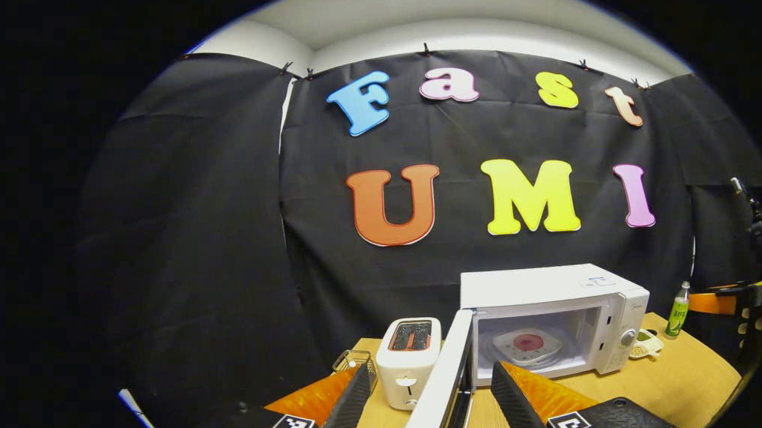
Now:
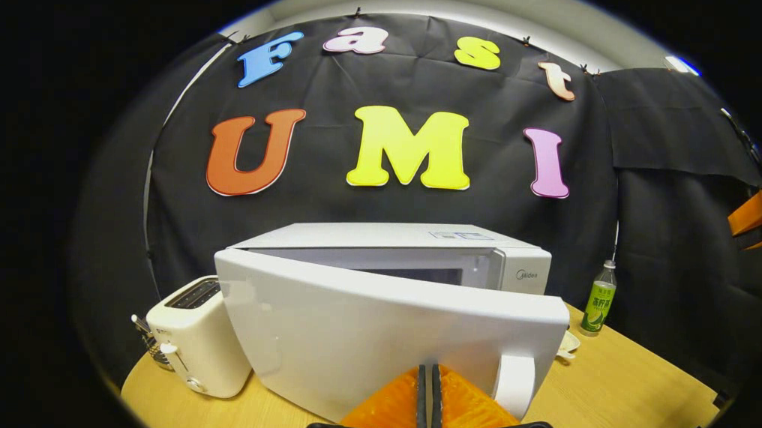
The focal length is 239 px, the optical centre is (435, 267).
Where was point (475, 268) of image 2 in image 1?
[608, 305]
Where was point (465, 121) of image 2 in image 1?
[568, 167]
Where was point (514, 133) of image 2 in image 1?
[606, 171]
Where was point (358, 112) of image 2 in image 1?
[484, 167]
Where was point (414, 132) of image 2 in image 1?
[532, 183]
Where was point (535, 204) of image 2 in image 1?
[630, 233]
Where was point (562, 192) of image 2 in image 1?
[650, 220]
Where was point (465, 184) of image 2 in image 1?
[577, 225]
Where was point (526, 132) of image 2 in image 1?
[616, 169]
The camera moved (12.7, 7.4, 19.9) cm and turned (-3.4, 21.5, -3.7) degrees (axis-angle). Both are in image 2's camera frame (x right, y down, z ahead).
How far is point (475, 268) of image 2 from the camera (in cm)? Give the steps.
In image 1: (608, 305)
Lens distortion: too large to triangulate
Depth by eye ≈ 27.7 cm
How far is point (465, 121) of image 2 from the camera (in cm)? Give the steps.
In image 1: (568, 167)
Lens distortion: too large to triangulate
Depth by eye ≈ 60.0 cm
